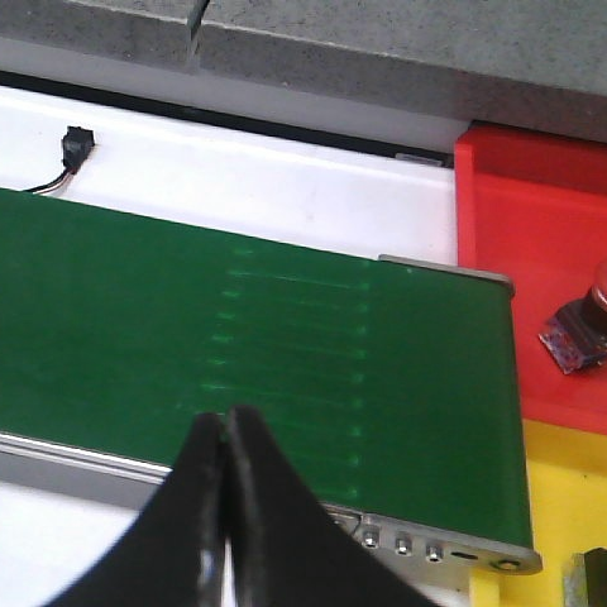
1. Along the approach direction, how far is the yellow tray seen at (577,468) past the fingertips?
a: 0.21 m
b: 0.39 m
a
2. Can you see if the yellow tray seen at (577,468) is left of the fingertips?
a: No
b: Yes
a
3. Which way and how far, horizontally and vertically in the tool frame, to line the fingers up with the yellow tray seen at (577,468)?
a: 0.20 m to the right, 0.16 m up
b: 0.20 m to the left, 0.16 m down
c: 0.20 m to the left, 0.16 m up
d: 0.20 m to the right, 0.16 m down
d
